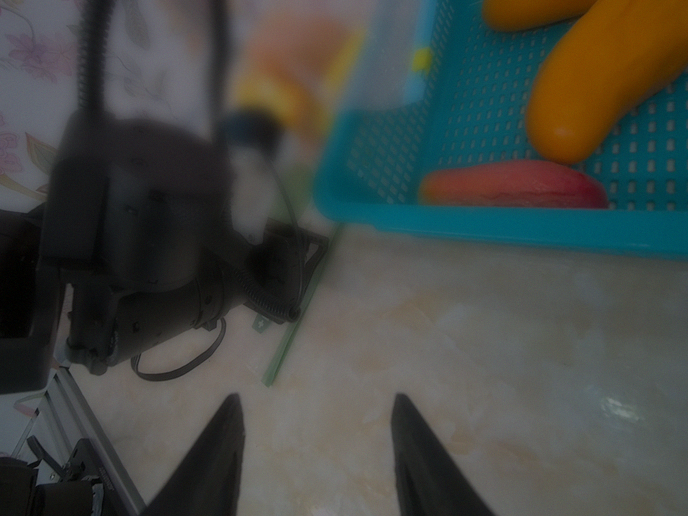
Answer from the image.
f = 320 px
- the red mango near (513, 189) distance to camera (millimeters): 217
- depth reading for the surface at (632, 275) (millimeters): 217
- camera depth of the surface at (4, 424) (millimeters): 528
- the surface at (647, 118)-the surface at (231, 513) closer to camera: surface at (231, 513)
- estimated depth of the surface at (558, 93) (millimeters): 221
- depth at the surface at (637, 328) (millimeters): 208
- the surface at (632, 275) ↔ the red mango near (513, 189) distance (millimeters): 89
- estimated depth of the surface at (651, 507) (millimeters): 182
